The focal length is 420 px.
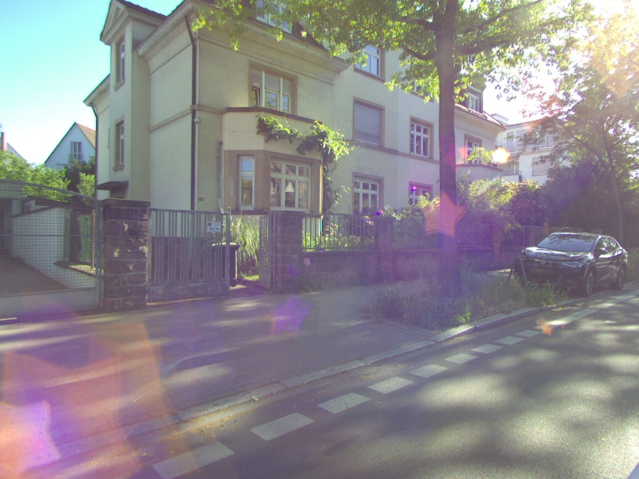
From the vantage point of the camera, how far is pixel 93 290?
7034mm

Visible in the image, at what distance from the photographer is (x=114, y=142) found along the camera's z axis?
17.7m

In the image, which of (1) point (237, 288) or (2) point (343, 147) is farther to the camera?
(2) point (343, 147)

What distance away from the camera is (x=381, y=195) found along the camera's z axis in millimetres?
19113

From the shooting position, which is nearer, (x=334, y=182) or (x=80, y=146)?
(x=334, y=182)

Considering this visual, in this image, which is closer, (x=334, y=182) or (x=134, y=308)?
(x=134, y=308)

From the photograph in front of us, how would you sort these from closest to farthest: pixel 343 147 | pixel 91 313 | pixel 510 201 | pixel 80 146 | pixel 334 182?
pixel 91 313
pixel 343 147
pixel 334 182
pixel 510 201
pixel 80 146

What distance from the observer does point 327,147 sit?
14.7m

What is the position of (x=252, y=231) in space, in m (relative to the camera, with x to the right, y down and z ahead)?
(-1.98, -0.24, 12.39)

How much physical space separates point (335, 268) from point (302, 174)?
6.86 metres

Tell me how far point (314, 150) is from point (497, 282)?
7.76m

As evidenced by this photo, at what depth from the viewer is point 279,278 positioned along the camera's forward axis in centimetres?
934

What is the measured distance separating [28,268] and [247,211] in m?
6.88

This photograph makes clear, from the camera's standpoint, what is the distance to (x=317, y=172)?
1483cm

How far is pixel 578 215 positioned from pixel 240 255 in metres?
23.7

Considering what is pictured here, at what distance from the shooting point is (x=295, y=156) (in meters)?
14.2

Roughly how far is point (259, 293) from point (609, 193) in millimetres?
25815

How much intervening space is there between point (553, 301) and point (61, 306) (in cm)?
953

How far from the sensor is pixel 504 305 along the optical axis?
7.86 m

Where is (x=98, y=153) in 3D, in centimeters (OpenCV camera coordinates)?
(-1159, -435, 2234)

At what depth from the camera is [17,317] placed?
651cm

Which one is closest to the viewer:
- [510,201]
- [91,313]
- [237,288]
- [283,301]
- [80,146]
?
[91,313]

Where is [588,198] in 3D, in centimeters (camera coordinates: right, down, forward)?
(1681, -244, 2516)
